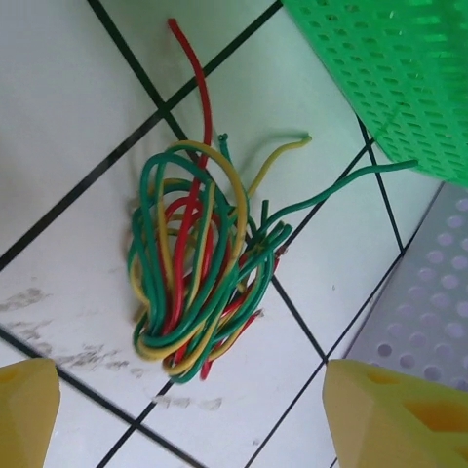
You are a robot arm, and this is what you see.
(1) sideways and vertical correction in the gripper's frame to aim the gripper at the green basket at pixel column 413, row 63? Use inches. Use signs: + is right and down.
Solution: [+3.1, -2.6]
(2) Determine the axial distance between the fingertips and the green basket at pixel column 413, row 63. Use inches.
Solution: 3.2
